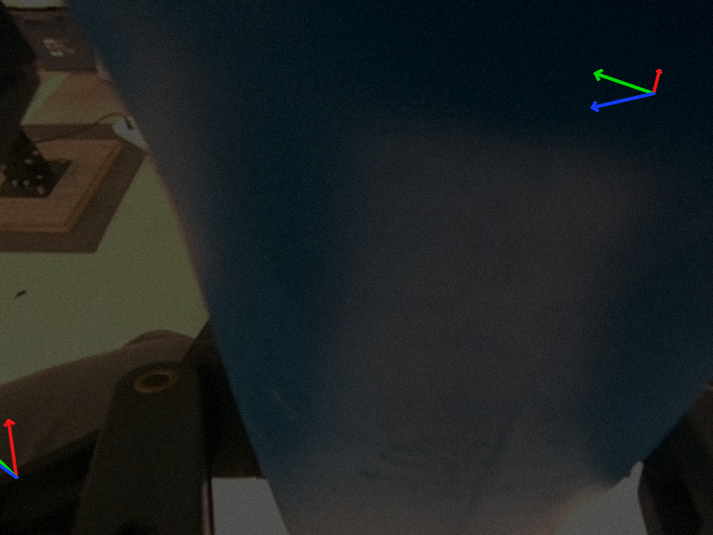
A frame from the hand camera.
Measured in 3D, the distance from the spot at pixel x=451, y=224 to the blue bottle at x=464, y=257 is 0.4 cm.
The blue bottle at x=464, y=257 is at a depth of 4.6 cm.
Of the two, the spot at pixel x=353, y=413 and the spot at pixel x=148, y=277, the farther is the spot at pixel x=148, y=277.
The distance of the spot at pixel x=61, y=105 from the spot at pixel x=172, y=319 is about 128.5 cm.
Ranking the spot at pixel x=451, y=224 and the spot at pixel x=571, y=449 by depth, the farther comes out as the spot at pixel x=571, y=449.
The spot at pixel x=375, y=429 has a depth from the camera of 6.6 cm.
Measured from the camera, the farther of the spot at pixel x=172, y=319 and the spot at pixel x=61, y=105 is the spot at pixel x=61, y=105.
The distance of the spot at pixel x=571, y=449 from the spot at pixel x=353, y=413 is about 3.1 cm.
